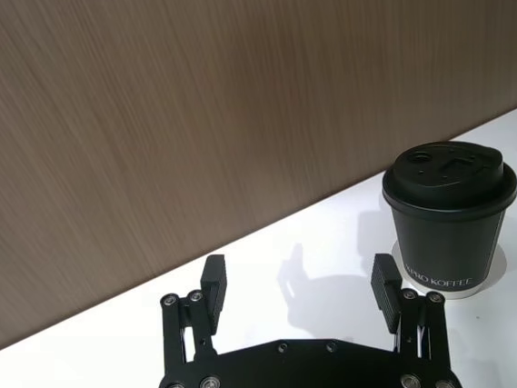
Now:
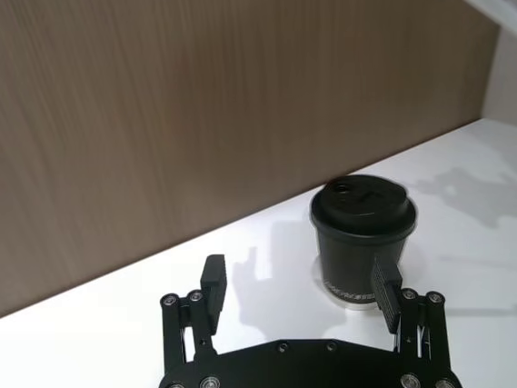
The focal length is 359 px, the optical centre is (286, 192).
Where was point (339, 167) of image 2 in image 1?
[419, 142]
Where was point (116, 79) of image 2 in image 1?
[173, 69]
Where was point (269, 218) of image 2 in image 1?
[343, 202]
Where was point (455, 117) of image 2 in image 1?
out of view
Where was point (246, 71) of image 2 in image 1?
[305, 45]
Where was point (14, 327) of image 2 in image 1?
[106, 314]
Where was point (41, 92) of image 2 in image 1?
[106, 90]
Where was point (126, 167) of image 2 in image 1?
[192, 158]
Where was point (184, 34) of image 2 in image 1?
[236, 13]
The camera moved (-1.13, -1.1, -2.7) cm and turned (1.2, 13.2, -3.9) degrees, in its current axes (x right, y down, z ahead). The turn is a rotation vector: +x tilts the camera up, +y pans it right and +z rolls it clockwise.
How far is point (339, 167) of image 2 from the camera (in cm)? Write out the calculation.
Match in image 1: (419, 142)
Lens distortion: small
With the camera's turn undone = (419, 142) rotated by (-1.2, -13.2, 3.9) degrees = (333, 158)
Shift in y = 158 - 167 = -9 px, too small to triangulate
Depth by eye ≈ 55.2 cm
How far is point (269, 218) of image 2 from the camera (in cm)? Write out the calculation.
Match in image 1: (343, 202)
Lens distortion: small
With the camera's turn undone = (343, 202) rotated by (-1.2, -13.2, 3.9) degrees = (259, 210)
Shift in x = 259 - 269 = -10 px
Pixels from centre = 259 - 286 = -27 px
Depth = (focal length × move right - pixels from centre × move ahead) / shift = (359 × (-1.13) - (-27) × (-2.7)) / (-10) = (-405.67 - 72.9) / (-10) = -478.57 / (-10) = 47.9 cm
